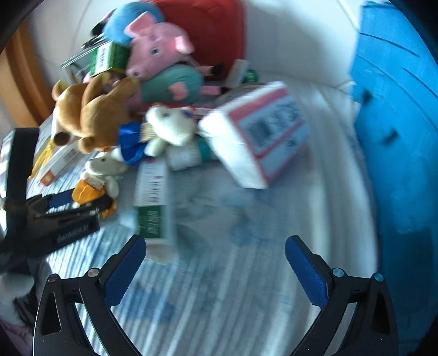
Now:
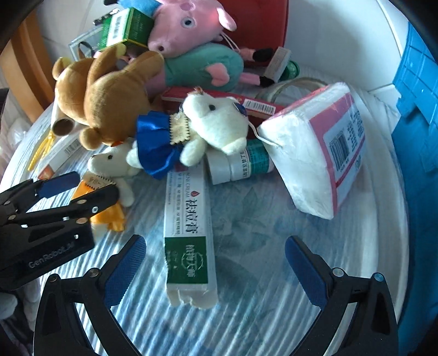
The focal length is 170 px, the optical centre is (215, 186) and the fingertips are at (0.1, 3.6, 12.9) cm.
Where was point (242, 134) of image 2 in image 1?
[187, 131]
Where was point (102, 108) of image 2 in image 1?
[95, 122]
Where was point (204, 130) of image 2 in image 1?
[161, 131]
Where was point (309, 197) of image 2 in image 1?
[242, 172]
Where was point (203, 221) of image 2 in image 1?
[163, 195]
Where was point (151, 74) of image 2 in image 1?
[129, 95]
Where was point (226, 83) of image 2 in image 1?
[186, 97]
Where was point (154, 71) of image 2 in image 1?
[131, 93]
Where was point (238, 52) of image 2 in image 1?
[198, 70]
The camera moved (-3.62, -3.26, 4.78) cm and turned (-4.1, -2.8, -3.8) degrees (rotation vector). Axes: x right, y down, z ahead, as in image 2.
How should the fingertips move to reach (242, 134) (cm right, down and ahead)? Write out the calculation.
Same point in image 1: (187, 131)
Lens distortion: small
With the camera's turn undone = (187, 131) rotated by (4.1, 2.8, 3.8) degrees = (199, 116)
Shift in x = 199 - 242 = -43 px
Pixels from centre = 199 - 215 = -16 px
Depth = (focal length × move right - pixels from centre × move ahead) / shift = (170 × (-3.62) - (-16) × 4.78) / (-43) = (-615.4 - (-76.48)) / (-43) = -538.92 / (-43) = 12.5 cm
Right of the camera ≈ 2.1 cm
Down from the camera ≈ -4.0 cm
Offset = (right, down, depth) - fingertips = (2.1, -4.0, 12.5) - (0.1, 3.6, 12.9) = (2.0, -7.6, -0.4) cm
If I closed now, would that point be between the fingertips? no
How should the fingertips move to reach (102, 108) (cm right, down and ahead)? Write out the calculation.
Same point in image 1: (95, 122)
Lens distortion: too large to triangulate
Estimated depth ≈ 11.9 cm
Right of the camera ≈ -10.5 cm
Down from the camera ≈ -7.2 cm
Offset = (right, down, depth) - fingertips = (-10.5, -7.2, 11.9) - (0.1, 3.6, 12.9) = (-10.6, -10.8, -1.0) cm
If I closed now, would that point be between the fingertips? no
